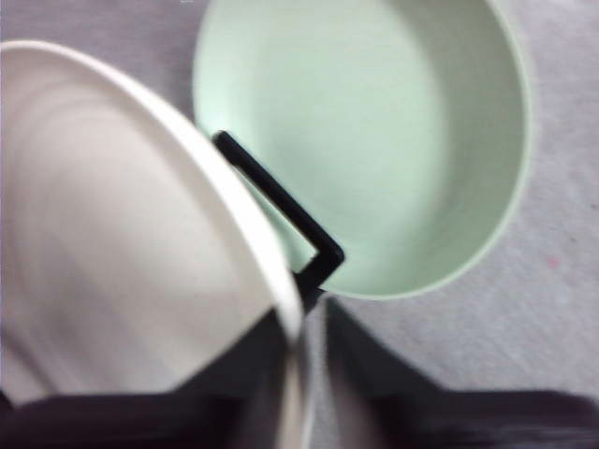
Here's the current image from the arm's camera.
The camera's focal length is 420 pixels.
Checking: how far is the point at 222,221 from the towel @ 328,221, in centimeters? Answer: no towel visible
